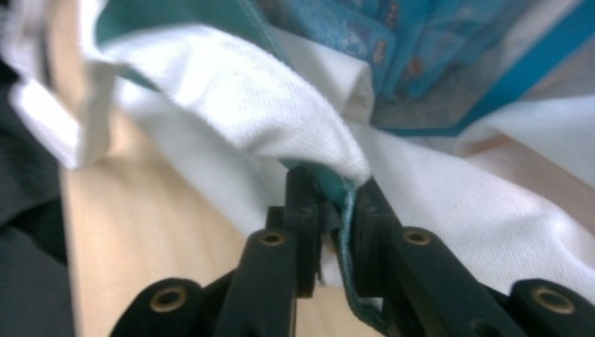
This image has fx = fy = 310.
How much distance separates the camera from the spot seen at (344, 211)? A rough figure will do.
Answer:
9 centimetres
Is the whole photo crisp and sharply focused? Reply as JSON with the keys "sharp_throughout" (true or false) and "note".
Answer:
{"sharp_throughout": false, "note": "Much of the picture is blurry, especially toward the left side."}
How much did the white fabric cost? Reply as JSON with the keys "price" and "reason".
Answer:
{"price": null, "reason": "A photo can't show what the fabric cost."}
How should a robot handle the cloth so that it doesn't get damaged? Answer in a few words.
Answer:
Grip it firmly without yanking.
